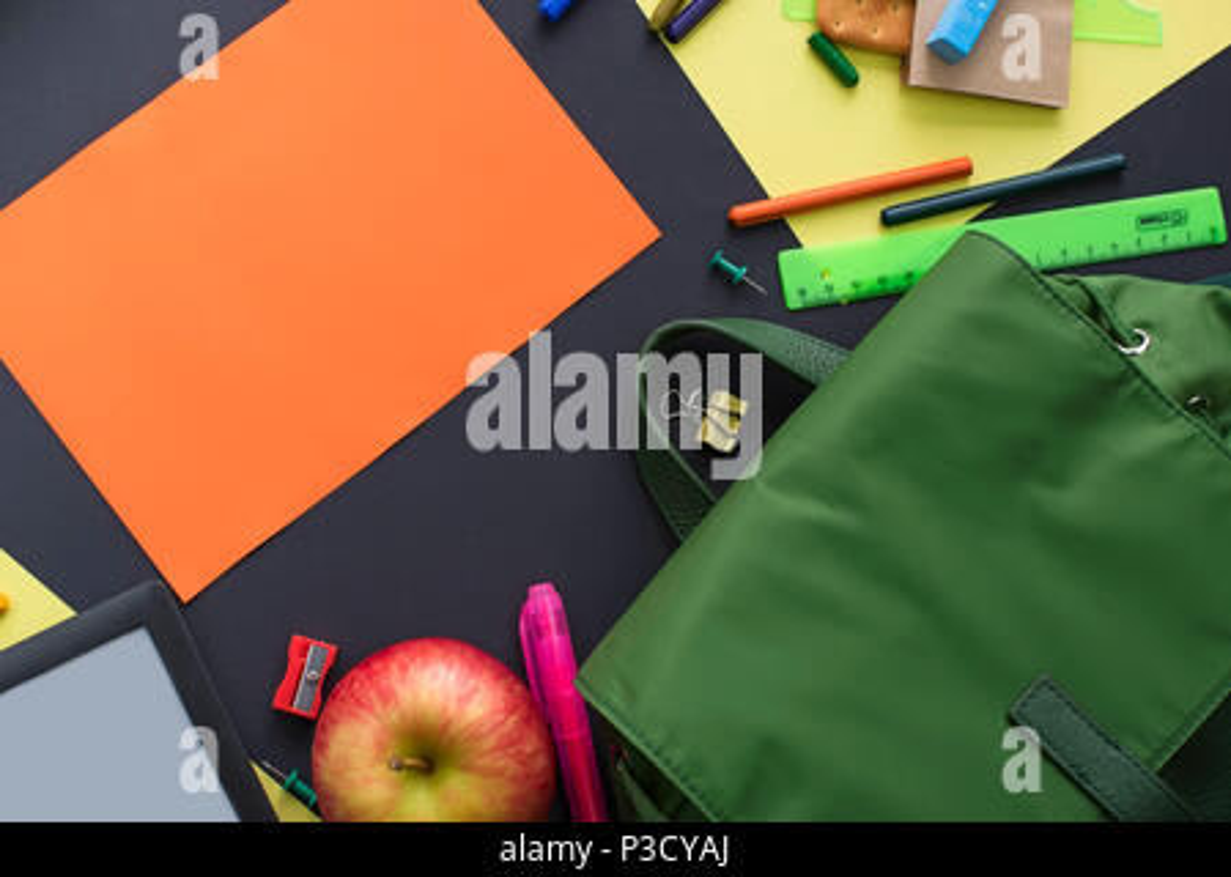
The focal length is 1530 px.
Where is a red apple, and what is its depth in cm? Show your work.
Pixel: (431, 741)
Edges: (316, 735), (549, 746)
Size in the image = √((549 - 316)² + (746 - 735)²) = 233 px
True size ≈ 7.5 cm
Depth = focal length · true size / size in the image = 1530 · 7.5 / 233 = 49.2 cm
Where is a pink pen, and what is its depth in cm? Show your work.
Pixel: (560, 700)
Edges: (535, 585), (590, 820)
Size in the image = √((590 - 535)² + (820 - 585)²) = 241 px
True size ≈ 8.3 cm
Depth = focal length · true size / size in the image = 1530 · 8.3 / 241 = 52.7 cm
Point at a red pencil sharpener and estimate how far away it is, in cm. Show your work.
Pixel: (305, 675)
Edges: (294, 713), (316, 639)
Size in the image = √((316 - 294)² + (713 - 639)²) = 77 px
True size ≈ 2.6 cm
Depth = focal length · true size / size in the image = 1530 · 2.6 / 77 = 51.7 cm
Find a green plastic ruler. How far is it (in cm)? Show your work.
Pixel: (1015, 234)
Edges: (785, 278), (1224, 217)
Size in the image = √((1224 - 785)² + (278 - 217)²) = 443 px
True size ≈ 15.9 cm
Depth = focal length · true size / size in the image = 1530 · 15.9 / 443 = 54.9 cm
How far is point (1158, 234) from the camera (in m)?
0.554
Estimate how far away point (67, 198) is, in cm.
53.0
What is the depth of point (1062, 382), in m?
0.471
